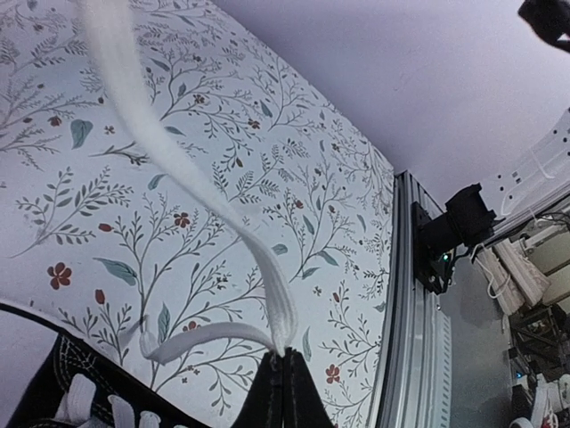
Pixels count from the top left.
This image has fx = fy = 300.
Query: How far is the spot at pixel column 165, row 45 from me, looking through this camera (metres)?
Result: 0.34 m
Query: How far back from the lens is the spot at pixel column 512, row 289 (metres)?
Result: 0.65 m
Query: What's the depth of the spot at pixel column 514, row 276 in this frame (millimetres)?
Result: 657 mm
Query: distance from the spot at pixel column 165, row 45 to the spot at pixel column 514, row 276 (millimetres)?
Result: 944 mm
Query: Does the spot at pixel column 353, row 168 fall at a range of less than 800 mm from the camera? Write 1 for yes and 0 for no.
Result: 1
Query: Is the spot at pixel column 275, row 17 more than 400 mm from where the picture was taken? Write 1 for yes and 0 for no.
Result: 1
